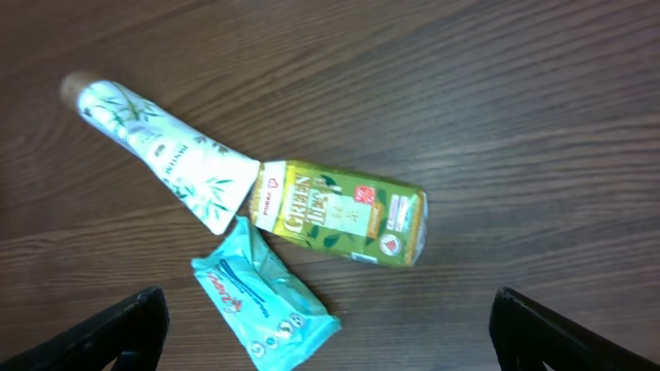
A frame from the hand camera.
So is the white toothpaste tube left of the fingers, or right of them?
left
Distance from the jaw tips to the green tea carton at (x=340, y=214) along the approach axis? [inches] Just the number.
5.7
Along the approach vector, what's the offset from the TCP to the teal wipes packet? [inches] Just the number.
5.1
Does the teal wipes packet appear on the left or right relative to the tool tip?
left
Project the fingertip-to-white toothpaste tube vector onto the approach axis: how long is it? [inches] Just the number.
8.3
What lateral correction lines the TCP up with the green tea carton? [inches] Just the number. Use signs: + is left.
-0.4
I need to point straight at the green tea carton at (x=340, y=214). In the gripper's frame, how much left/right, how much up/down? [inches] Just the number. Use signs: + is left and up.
(-0.4, -2.1)
